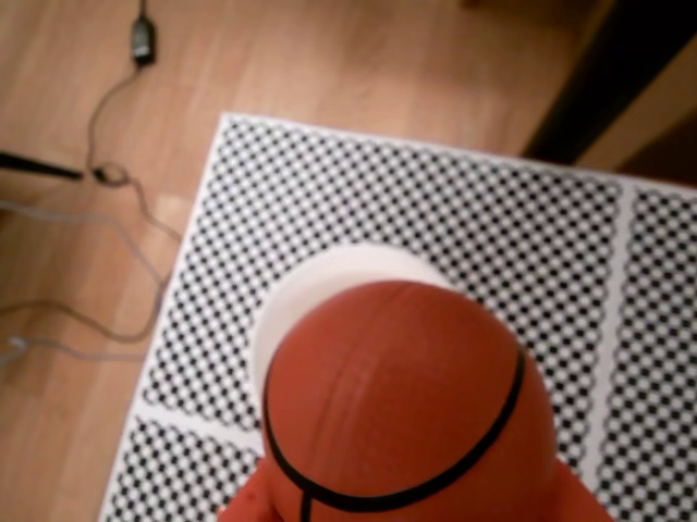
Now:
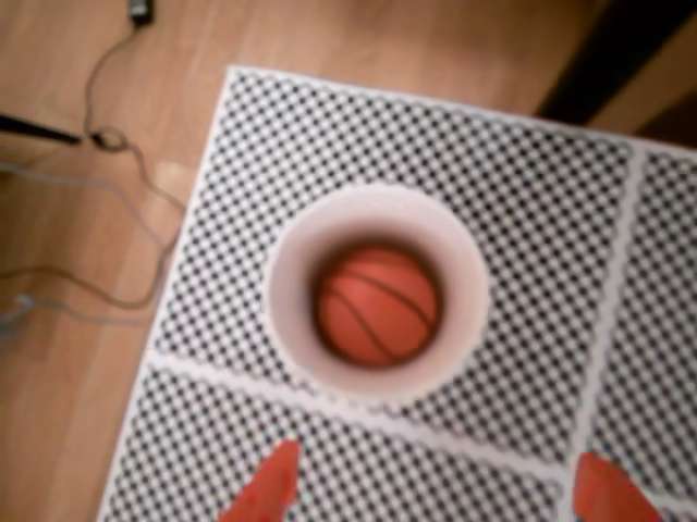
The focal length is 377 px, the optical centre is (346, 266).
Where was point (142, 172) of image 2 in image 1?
[142, 205]
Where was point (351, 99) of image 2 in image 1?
[340, 144]
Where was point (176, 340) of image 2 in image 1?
[165, 390]
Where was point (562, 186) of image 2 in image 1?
[553, 226]
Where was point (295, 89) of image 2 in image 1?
[286, 135]
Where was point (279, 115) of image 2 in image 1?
[270, 162]
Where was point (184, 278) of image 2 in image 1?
[174, 325]
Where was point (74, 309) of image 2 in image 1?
[70, 347]
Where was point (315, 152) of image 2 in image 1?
[305, 196]
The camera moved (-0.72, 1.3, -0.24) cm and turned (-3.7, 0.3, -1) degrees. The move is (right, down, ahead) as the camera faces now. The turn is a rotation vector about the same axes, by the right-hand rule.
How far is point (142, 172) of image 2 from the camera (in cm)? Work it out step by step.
In image 1: (142, 205)
Lens distortion: small
Without the rotation = (142, 205) rotated by (3.7, -0.3, 1) degrees = (138, 176)
Parallax in x = 138 - 142 = -4 px, too small to triangulate
Estimated depth ~ 89.5 cm
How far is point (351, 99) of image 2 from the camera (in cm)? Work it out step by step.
In image 1: (340, 144)
Lens distortion: small
Without the rotation = (340, 144) rotated by (3.7, -0.3, 1) degrees = (340, 116)
Parallax in y = 116 - 99 = 17 px
Pixels from centre = 116 - 266 = -150 px
Depth = (focal length * move down - pixels from centre * move ahead) / parallax = (377 * 1.3 - (-150) * (-0.24)) / 17 = (490.1 - 36) / 17 = 454.1 / 17 = 26.7 cm
